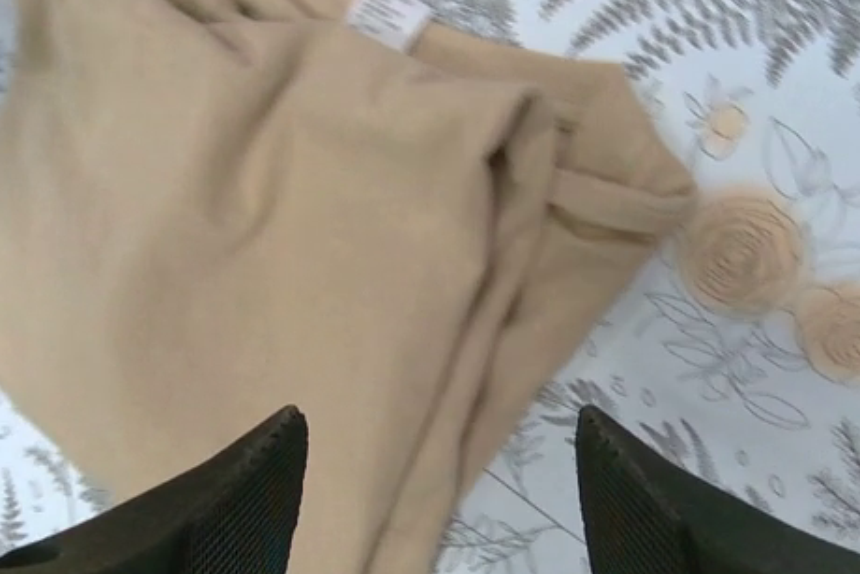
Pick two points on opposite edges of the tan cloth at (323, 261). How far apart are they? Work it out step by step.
True span: about 24.2 cm
Edges: (19, 44), (524, 405)
Apparent span = sqrt((524 - 19)^2 + (405 - 44)^2) = 621 px
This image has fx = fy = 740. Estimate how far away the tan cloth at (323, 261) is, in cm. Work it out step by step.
Depth = focal length * true span / apparent span = 740 * 24.2 / 621 = 28.8 cm
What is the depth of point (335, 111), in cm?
24.7
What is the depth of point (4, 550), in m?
0.358
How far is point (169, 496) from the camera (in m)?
0.096
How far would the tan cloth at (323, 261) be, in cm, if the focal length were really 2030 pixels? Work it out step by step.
Depth = focal length * true span / apparent span = 2030 * 24.2 / 621 = 79.1 cm
